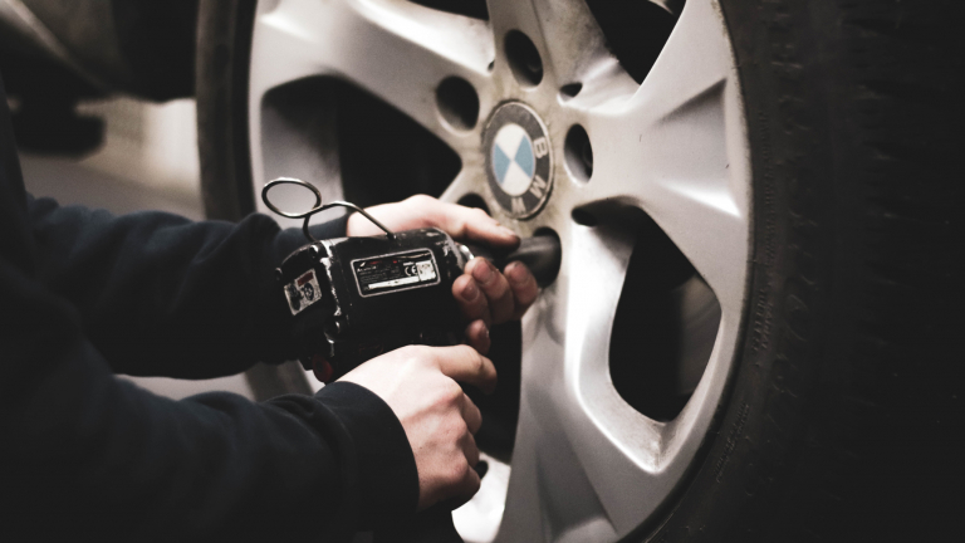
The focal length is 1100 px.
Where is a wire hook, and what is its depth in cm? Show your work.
Location: (316, 206)
Edges: (261, 190), (395, 235)
Size in the image = √((395 - 261)² + (235 - 190)²) = 141 px
Real size ≈ 7.4 cm
Distance from the camera = focal length · real size / size in the image = 1100 · 7.4 / 141 = 57.7 cm
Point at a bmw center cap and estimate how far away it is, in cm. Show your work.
Location: (518, 160)
Edges: (510, 102), (525, 218)
Size in the image = √((525 - 510)² + (218 - 102)²) = 117 px
Real size ≈ 6.9 cm
Distance from the camera = focal length · real size / size in the image = 1100 · 6.9 / 117 = 64.9 cm
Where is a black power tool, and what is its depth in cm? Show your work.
Location: (385, 308)
Edges: (359, 208), (430, 542)
Size in the image = √((430 - 359)² + (542 - 208)²) = 341 px
Real size ≈ 17.7 cm
Distance from the camera = focal length · real size / size in the image = 1100 · 17.7 / 341 = 57.1 cm
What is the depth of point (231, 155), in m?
0.844
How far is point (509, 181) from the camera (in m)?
0.664
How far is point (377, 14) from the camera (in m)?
0.726
